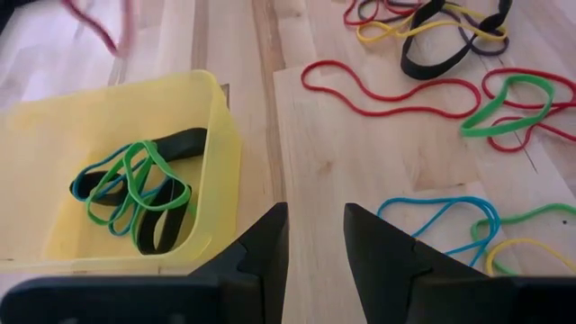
The approach depth from the fingertips to the small yellow plastic bin seen at column 63, row 131 is about 0.147 m.
With respect to the gripper tips, the lateral displacement of the small yellow plastic bin seen at column 63, row 131 is 0.208 m left.
